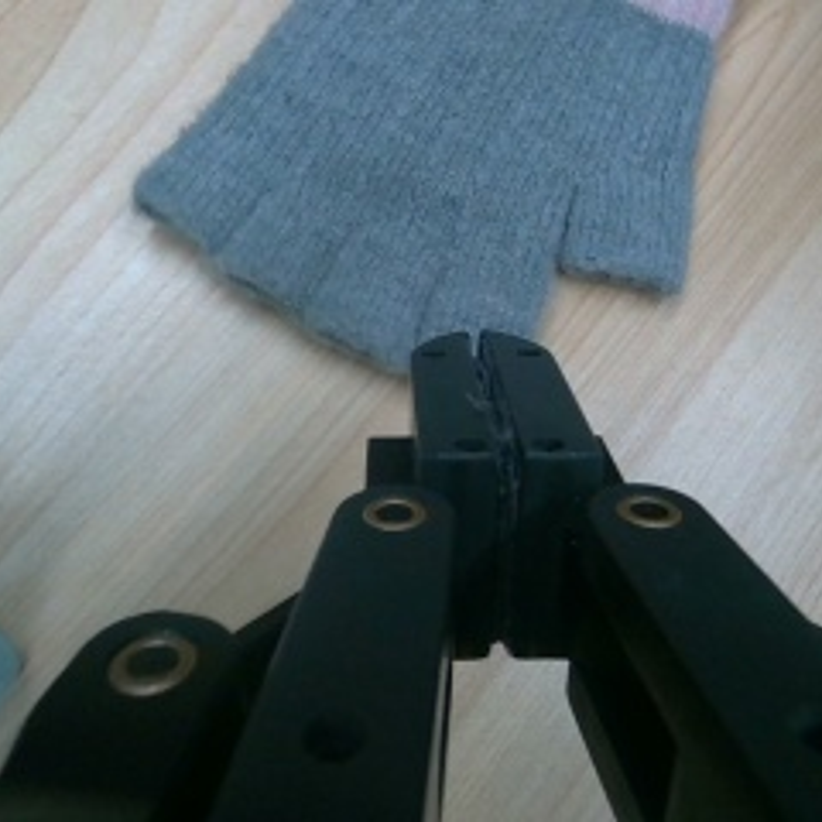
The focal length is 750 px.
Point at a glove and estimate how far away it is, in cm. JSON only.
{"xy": [436, 152], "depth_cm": 17.4}
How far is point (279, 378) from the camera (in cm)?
15.9
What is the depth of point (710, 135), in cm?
18.3
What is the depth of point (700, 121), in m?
0.18
